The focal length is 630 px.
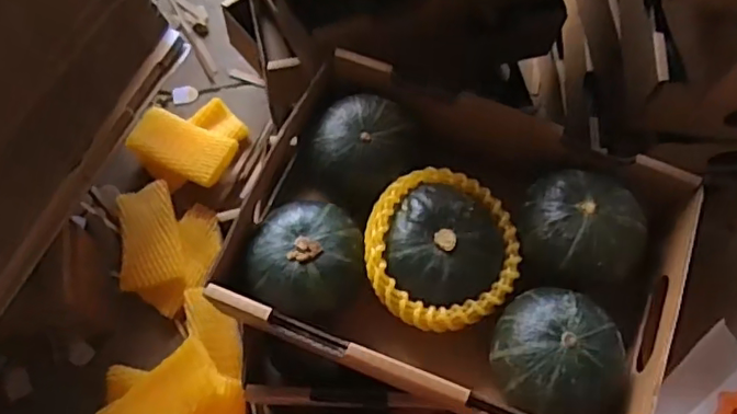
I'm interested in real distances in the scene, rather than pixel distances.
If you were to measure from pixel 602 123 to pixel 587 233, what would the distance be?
22.6cm

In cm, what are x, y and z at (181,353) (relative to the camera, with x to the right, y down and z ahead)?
(-16.9, 13.3, 56.8)

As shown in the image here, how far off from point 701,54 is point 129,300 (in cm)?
59.1

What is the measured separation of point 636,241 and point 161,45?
1.577ft

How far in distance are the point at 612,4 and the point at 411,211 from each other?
319 millimetres

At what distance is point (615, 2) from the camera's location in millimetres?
608

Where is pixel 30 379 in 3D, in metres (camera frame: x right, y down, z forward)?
(-0.349, 0.178, 0.642)

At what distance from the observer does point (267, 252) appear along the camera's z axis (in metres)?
0.45

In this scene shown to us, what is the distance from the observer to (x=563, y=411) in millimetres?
412

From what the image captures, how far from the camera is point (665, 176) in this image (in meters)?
0.47

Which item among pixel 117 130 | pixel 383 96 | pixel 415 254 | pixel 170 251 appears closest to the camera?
pixel 415 254

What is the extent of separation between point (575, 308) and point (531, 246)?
0.06m

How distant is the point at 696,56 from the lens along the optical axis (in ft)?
1.55

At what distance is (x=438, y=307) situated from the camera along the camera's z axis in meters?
0.44

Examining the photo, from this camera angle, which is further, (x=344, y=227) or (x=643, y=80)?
(x=643, y=80)

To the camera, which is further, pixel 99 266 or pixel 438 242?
pixel 99 266

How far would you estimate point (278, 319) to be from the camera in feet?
1.39

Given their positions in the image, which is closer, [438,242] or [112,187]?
[438,242]

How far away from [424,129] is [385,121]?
3.1 centimetres

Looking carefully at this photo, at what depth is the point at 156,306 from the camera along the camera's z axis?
66.9cm

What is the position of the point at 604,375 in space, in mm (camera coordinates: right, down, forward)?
(155, 110, 416)

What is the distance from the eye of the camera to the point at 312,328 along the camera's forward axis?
42.8 centimetres

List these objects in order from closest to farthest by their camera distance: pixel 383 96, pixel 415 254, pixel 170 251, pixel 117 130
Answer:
pixel 415 254 → pixel 383 96 → pixel 117 130 → pixel 170 251
